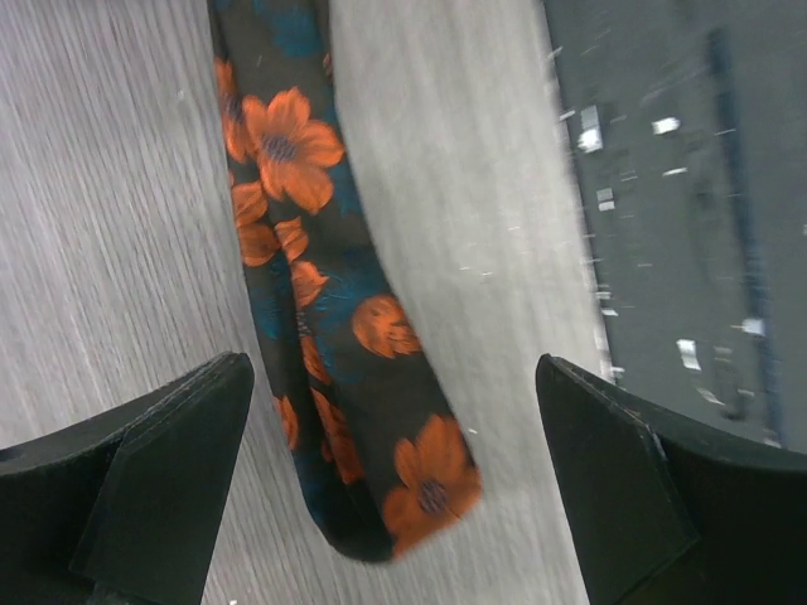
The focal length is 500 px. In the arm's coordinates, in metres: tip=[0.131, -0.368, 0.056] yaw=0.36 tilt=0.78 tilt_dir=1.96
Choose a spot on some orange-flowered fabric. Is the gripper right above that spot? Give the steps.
Orange-flowered fabric: at (337, 293)
Going straight down, the gripper lands at: (395, 353)
Offset right in the image ≈ -0.020 m
Offset up in the image ≈ 0.020 m
Image right, in the arm's axes = (cos(yaw), sin(yaw)) = (cos(0.36), sin(0.36)) = (0.936, 0.352)
Image up, in the arm's axes = (-sin(yaw), cos(yaw)) = (-0.352, 0.936)
Move = offset right × image right + offset up × image up = -0.020 × (0.936, 0.352) + 0.020 × (-0.352, 0.936) = (-0.026, 0.012) m
Goal = tip + move = (0.131, -0.368) + (-0.026, 0.012) = (0.105, -0.356) m
Length of the move = √((-0.026)² + 0.012²) = 0.029 m
Lined up (within 0.02 m)? 0.029 ≥ 0.02, so no
